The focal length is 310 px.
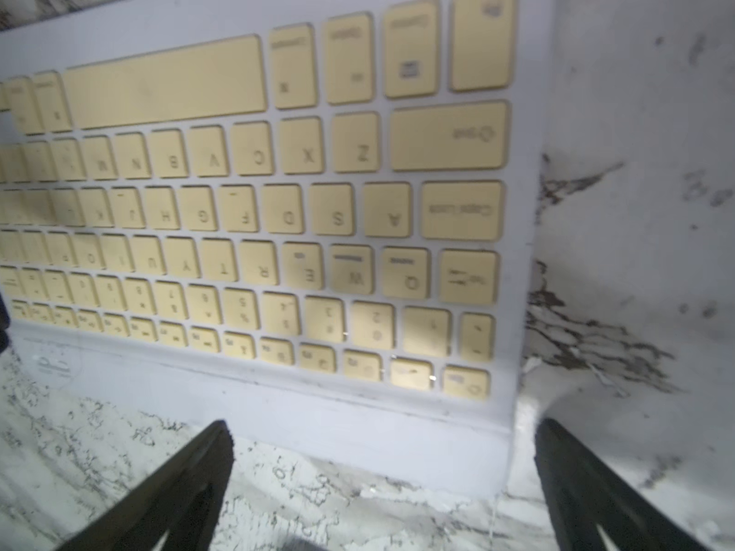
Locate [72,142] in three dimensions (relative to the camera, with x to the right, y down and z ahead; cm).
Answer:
(-11.6, -4.9, 12.7)

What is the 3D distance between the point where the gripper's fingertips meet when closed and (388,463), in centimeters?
2.7

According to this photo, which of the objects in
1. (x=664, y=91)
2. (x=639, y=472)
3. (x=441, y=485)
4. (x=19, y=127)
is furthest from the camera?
(x=19, y=127)

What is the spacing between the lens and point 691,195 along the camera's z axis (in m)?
0.07

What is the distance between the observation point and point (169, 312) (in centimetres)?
13.5

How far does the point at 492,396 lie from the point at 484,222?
0.166 feet

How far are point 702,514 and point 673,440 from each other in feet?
0.08

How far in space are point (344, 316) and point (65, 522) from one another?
0.910 feet

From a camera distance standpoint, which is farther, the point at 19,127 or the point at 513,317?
the point at 19,127

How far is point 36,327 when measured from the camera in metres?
0.17

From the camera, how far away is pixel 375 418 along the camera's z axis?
11.4cm

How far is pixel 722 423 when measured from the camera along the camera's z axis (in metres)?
0.08

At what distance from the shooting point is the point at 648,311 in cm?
7.7

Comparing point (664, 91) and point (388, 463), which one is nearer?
point (664, 91)

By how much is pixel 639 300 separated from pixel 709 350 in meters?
0.02

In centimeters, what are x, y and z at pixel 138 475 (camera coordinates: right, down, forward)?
(-12.6, 10.3, 18.1)

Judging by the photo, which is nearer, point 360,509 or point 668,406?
point 668,406

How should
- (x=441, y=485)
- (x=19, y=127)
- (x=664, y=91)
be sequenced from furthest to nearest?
1. (x=19, y=127)
2. (x=441, y=485)
3. (x=664, y=91)

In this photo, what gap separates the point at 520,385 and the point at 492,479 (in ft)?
0.11

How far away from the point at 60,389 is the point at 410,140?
0.23 meters

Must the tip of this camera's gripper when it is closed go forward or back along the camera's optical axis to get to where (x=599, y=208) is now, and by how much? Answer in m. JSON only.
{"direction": "back", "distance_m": 0.021}

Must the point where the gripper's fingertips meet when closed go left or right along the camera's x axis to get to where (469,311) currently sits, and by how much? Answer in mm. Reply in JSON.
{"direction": "right", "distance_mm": 24}

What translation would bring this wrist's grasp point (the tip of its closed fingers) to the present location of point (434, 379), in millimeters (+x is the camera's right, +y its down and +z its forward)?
(16, -17, 5)

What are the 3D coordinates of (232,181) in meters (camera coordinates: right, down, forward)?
(-0.046, -0.030, 0.108)

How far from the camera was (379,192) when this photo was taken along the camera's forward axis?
90 mm

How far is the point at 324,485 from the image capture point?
0.438 ft

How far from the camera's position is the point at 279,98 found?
93 millimetres
